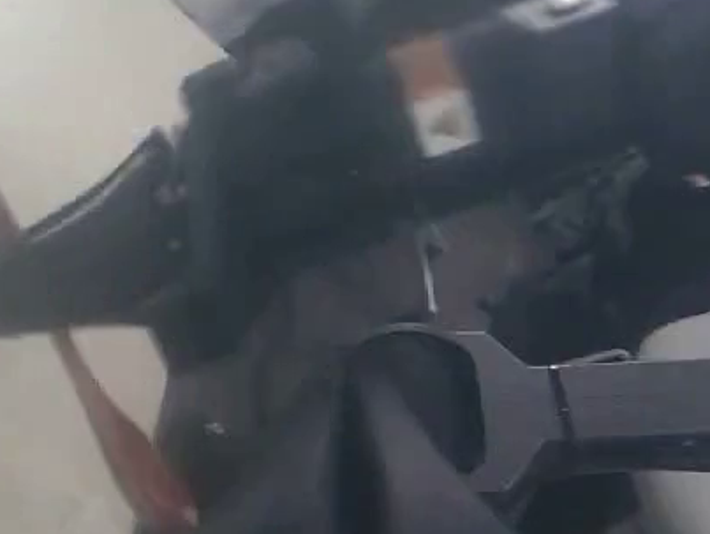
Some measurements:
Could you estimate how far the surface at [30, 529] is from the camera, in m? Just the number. 0.414
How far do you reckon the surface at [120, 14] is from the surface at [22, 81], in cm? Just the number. 15.8
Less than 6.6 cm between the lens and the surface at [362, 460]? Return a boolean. False
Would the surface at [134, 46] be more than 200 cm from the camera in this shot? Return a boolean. False
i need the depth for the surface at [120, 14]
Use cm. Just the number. 69.4
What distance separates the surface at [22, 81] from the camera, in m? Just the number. 0.562
